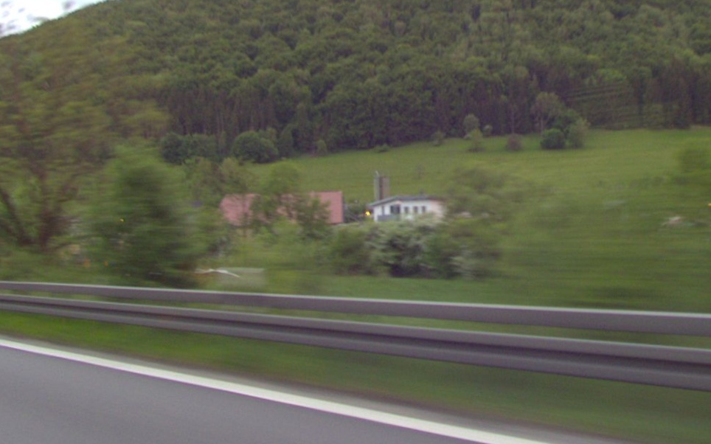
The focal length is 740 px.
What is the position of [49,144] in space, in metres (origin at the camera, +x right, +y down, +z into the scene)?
(-12.44, -3.03, 31.31)

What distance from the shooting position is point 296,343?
8.70m

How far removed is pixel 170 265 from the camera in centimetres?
2480

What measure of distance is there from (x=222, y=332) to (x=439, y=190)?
66.3 m

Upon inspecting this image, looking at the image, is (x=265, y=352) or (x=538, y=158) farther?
(x=538, y=158)

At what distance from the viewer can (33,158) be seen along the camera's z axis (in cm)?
3657

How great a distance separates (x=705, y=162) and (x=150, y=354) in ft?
193

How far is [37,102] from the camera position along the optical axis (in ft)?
119

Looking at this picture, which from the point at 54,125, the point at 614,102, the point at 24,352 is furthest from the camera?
the point at 54,125

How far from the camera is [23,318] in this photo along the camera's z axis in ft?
50.5

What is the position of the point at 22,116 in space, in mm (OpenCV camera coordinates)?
(-15537, -4783, 36115)

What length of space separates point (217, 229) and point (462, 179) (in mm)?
44472

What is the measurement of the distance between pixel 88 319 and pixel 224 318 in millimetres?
3956

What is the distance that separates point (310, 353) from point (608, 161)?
17.5 ft

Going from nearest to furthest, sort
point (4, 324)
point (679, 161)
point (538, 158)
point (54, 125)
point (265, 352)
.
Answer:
point (265, 352)
point (538, 158)
point (4, 324)
point (54, 125)
point (679, 161)

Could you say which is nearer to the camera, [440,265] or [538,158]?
[538,158]

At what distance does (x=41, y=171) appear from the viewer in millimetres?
36447

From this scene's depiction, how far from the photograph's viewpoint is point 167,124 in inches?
1441

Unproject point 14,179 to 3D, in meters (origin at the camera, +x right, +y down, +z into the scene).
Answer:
(-15.03, -1.79, 34.07)

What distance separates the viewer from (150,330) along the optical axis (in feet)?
37.4

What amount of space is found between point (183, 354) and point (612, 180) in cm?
650

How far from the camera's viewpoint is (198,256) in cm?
2528
